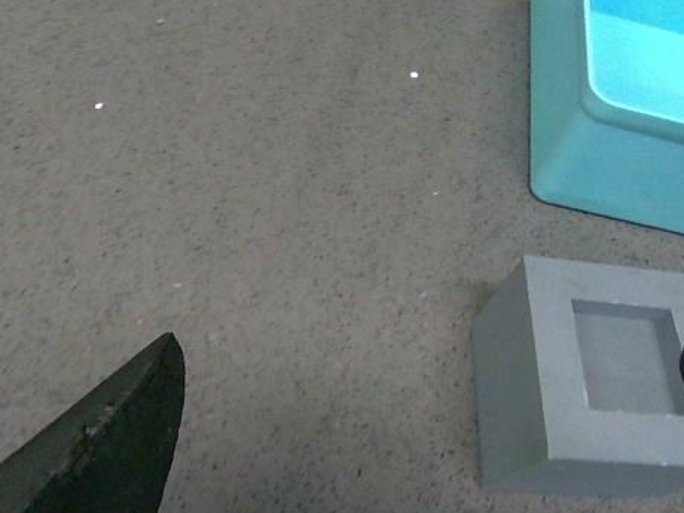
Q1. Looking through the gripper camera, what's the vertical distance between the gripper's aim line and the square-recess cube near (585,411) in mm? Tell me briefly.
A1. Should be 111 mm down.

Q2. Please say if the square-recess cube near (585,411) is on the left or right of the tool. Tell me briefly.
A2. It's right for the square-recess cube near (585,411).

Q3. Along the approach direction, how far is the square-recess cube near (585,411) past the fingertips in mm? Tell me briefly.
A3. 92 mm along the approach axis.

